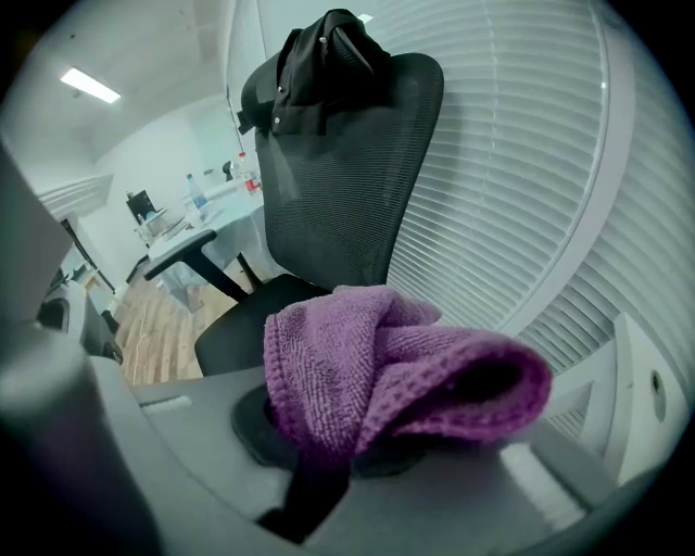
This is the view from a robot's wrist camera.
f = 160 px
Prompt: Please tell me whether the spot at pixel (214,281) or the spot at pixel (481,297) is farther from the camera.
Response: spot at pixel (214,281)

Prompt: What's the range from the camera to the spot at pixel (277,210)? Report lengths in cm. Leave out the unit.
Response: 45.2

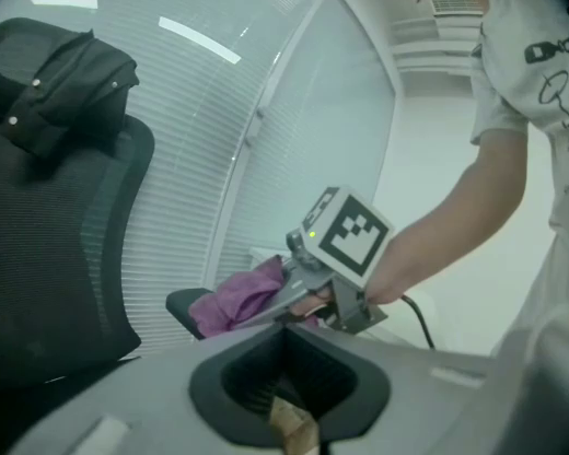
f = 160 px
Prompt: Please tell me whether the spot at pixel (309,130) or the armrest at (180,306) is farther from the camera.
Response: spot at pixel (309,130)

Prompt: What's the range from the camera to the spot at pixel (356,293)? Report lengths in cm. Leave out the unit.
Response: 12.9

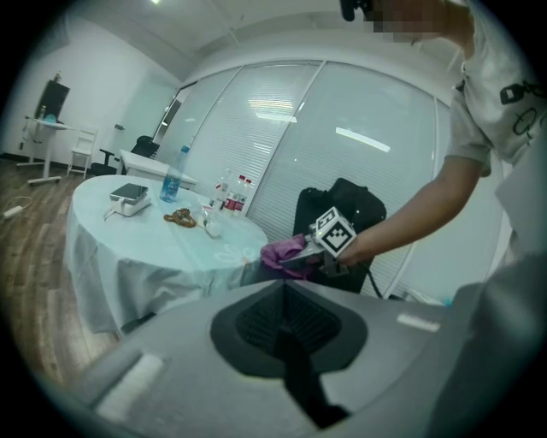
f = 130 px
Prompt: Please tell me whether the spot at pixel (337,177) or the spot at pixel (220,270) is farther from the camera.
Response: spot at pixel (337,177)

Prompt: What's the range from the camera to the cloth at (281,252)? Report lengths in cm. Leave out the unit.
Response: 30.6

